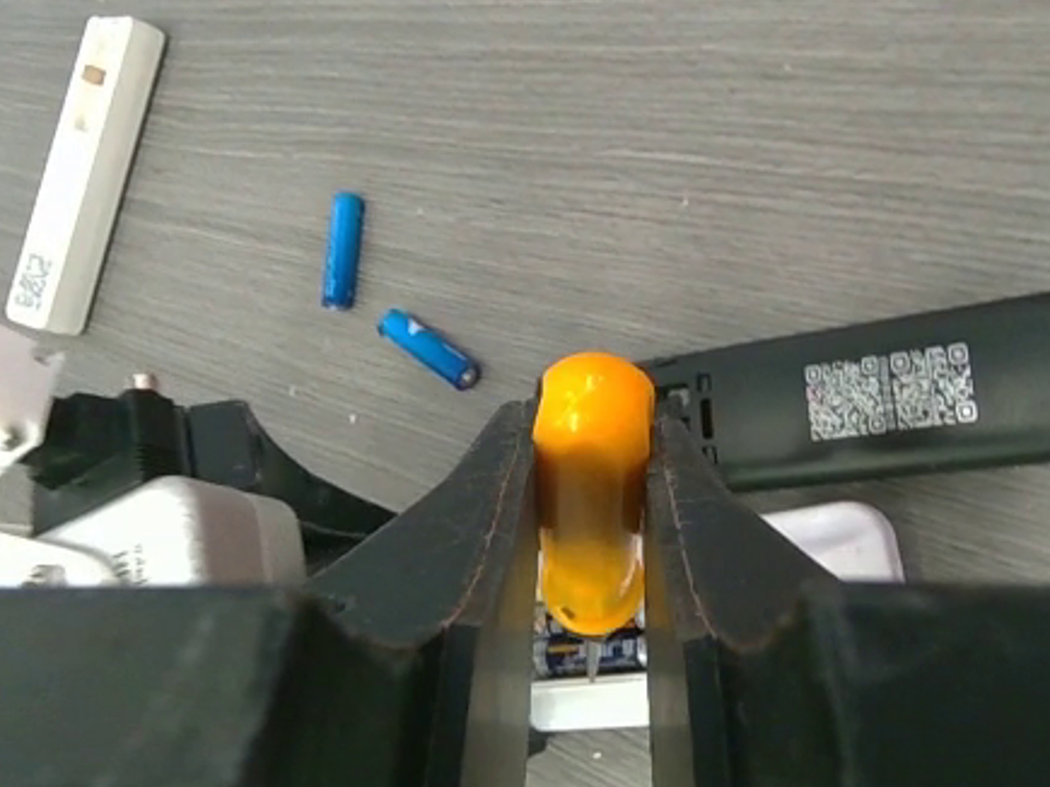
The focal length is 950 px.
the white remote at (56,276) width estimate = 38 mm
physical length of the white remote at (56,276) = 146 mm
